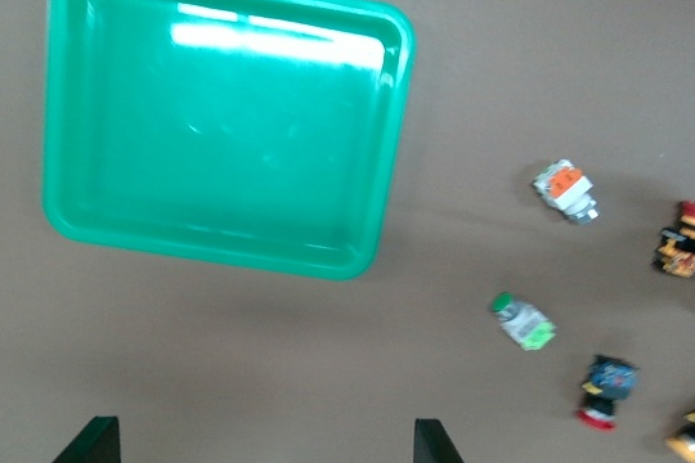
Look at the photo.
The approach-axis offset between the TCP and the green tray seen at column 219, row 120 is 34.6 cm.
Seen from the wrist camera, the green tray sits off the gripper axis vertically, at 15.3 cm up.
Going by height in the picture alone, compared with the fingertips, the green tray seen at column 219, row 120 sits higher.
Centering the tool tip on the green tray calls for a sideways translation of 7.0 cm left.
